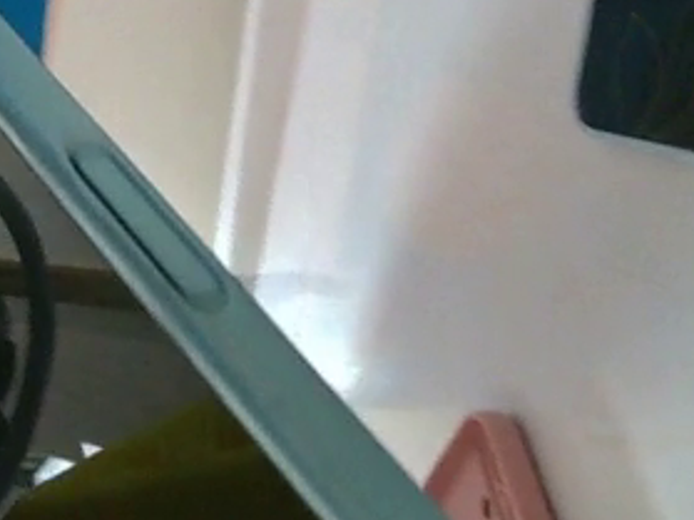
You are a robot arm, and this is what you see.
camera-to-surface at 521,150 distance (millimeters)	328
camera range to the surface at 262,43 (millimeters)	633
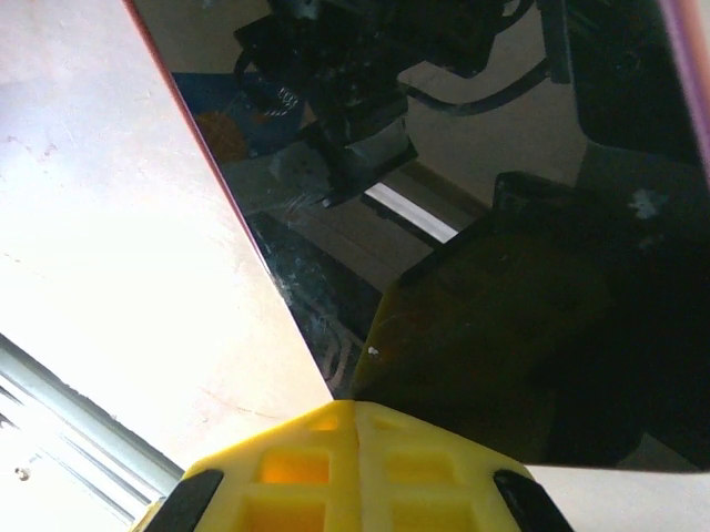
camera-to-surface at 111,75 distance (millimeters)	89
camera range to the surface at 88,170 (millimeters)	106
